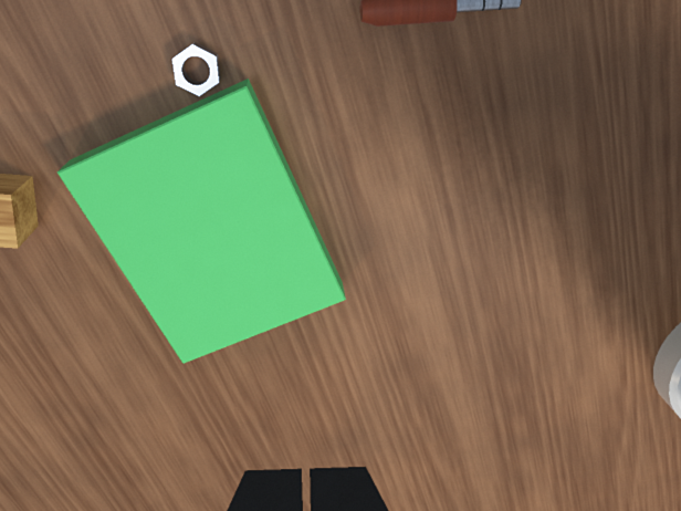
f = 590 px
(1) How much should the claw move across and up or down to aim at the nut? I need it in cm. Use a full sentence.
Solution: To face the nut head-on, the hand should translate 5 cm left and 1 cm up.
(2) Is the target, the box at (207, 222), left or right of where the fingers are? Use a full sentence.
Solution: Horizontally, the box at (207, 222) is offset from the gripper to the left.
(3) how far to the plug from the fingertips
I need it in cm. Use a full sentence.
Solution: Right now, the plug is 23 cm from the gripper tips.
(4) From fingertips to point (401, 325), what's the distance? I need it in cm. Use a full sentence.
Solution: Measured from the fingertips, point (401, 325) is 27 cm away.
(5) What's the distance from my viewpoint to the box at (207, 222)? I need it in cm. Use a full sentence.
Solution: From the viewpoint of this photo, the box at (207, 222) is 29 cm away.
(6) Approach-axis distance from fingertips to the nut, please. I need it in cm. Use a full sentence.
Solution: Only counting the approach direction, the nut is forward of the fingertip plane by 22 cm.
